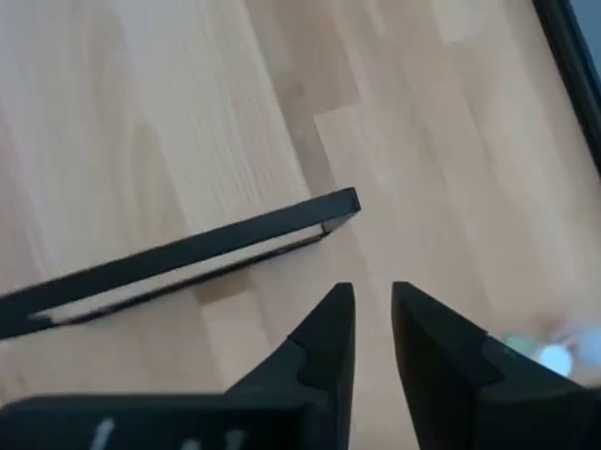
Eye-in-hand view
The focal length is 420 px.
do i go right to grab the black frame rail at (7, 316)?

no

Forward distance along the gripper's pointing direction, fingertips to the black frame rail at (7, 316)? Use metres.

0.037 meters ahead.

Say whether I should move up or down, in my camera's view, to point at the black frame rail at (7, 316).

Shift down, then it points at the black frame rail at (7, 316).

